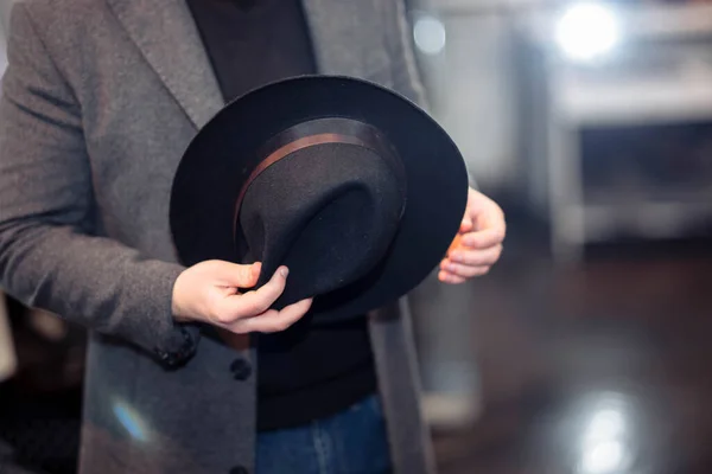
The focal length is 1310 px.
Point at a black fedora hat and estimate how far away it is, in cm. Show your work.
Location: (322, 192)
Edge pixels: (175, 180), (464, 204)
Span in the image = √((464 − 175)² + (204 − 180)²) = 290 px
Real span ≈ 32.0 cm
Distance from the camera = focal length × real span ÷ span in the image = 1310 × 32.0 ÷ 290 = 144.6 cm
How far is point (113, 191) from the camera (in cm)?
158.8
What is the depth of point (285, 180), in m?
1.400
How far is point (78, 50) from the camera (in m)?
1.530
